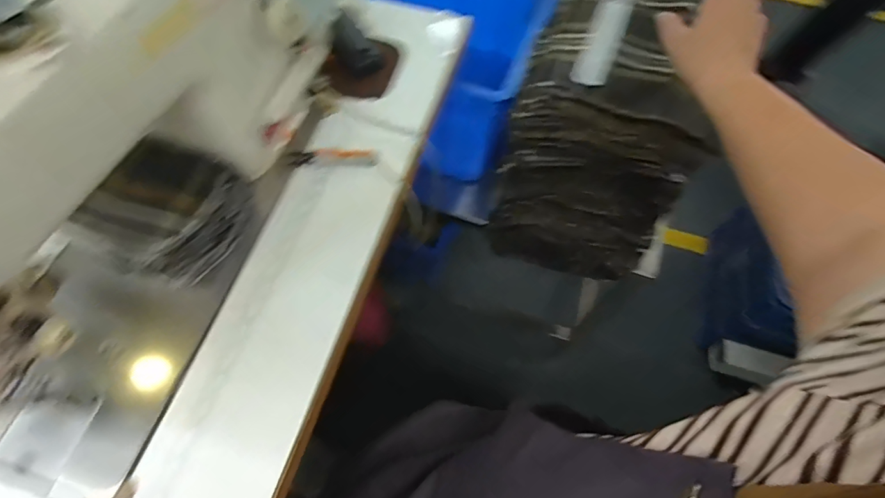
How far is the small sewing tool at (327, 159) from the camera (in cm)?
52.6
